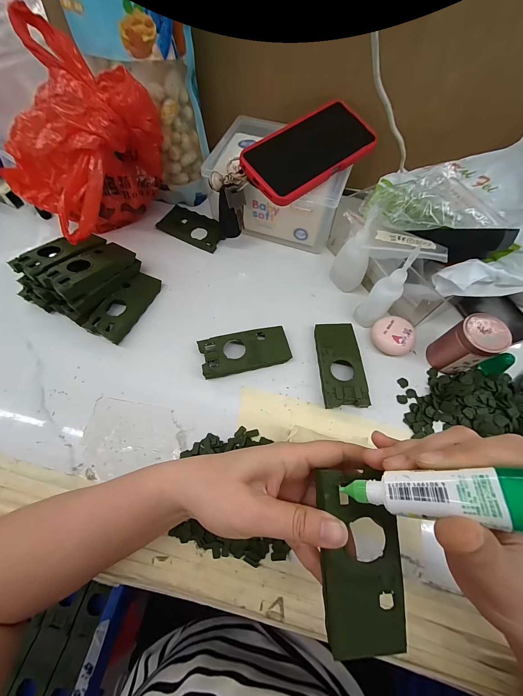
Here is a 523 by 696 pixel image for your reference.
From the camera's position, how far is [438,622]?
22.0cm

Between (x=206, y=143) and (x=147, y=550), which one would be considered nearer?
(x=147, y=550)

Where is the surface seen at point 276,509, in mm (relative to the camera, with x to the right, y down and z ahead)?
(8, 97, 155)

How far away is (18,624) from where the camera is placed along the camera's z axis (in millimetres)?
189

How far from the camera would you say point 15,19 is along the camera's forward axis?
25.3 cm

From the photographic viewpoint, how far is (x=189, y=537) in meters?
0.239

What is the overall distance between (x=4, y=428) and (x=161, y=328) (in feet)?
0.661

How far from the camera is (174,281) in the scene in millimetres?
372

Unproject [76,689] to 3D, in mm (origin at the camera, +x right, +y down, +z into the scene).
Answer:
(-227, 417, 293)

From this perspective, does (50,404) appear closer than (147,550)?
No

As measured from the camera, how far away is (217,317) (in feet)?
1.152

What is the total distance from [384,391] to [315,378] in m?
0.079

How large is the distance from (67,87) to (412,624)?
0.572 meters

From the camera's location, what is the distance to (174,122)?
348 millimetres

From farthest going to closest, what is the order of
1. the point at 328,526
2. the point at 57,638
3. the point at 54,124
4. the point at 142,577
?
the point at 57,638 > the point at 54,124 > the point at 142,577 > the point at 328,526

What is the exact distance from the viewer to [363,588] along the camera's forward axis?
15.6 centimetres

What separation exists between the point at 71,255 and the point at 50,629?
0.526m

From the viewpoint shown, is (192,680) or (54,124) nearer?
(192,680)

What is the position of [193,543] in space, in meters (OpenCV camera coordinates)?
(-0.065, 0.185, 0.239)

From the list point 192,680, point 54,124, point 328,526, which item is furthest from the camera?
point 54,124

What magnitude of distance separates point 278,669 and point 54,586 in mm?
207

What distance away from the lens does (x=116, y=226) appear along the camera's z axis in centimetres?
41.0

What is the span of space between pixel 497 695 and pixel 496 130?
59.0cm
